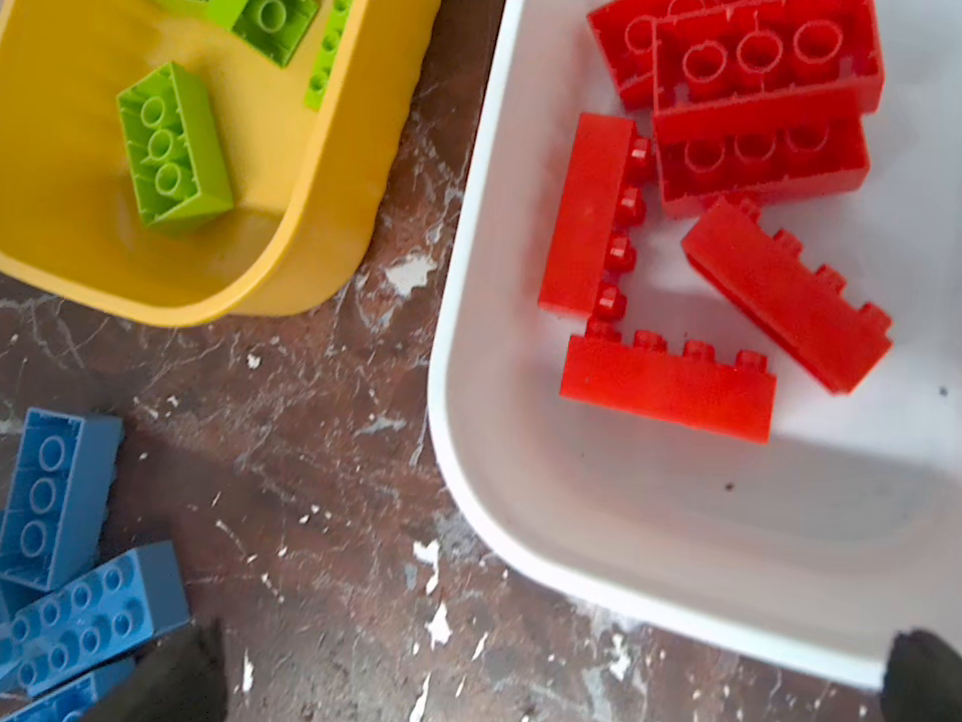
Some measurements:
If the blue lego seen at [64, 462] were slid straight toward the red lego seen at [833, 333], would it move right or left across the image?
right
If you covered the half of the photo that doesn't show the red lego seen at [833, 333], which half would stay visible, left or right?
right
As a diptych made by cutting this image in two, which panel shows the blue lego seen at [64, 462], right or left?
left
